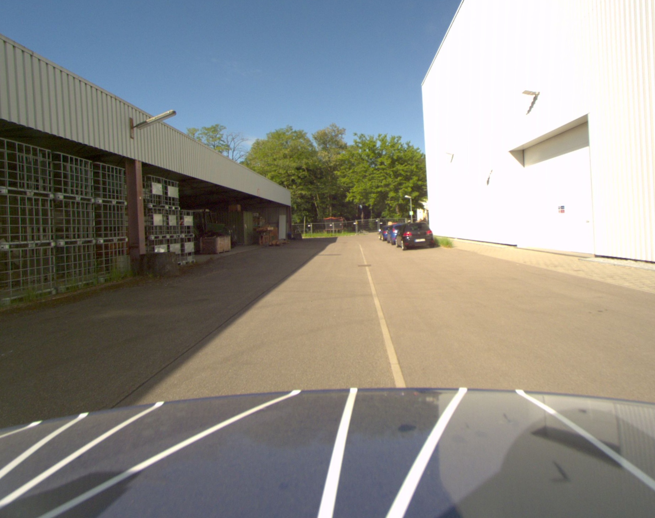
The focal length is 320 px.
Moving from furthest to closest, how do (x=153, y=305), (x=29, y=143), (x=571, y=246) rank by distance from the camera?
1. (x=29, y=143)
2. (x=571, y=246)
3. (x=153, y=305)

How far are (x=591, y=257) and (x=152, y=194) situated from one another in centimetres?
1523

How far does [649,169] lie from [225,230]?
22152 mm

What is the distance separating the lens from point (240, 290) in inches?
348

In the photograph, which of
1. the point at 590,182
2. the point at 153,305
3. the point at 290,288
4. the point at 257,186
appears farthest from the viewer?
the point at 257,186

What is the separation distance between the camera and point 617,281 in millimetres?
6688

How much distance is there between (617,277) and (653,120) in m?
3.75

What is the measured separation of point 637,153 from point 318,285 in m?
8.86

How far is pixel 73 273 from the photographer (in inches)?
423

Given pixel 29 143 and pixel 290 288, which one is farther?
pixel 29 143

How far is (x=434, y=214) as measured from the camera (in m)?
28.0

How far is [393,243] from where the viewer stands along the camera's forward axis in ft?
72.2

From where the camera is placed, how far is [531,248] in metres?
13.7

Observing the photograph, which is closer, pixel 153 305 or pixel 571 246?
pixel 153 305

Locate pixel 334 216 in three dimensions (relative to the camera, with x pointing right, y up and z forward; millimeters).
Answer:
(1494, 7997, 59508)

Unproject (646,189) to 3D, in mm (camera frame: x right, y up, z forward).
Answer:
(7748, 1662, 7066)

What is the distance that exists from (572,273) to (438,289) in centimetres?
368

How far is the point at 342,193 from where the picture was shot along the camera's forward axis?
194 ft

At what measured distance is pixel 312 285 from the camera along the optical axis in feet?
30.6

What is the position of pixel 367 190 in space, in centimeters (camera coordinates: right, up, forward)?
(605, 1003, 4578)

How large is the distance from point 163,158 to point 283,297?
8.50 m

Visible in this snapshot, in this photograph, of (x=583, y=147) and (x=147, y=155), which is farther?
(x=147, y=155)

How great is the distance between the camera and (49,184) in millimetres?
8202
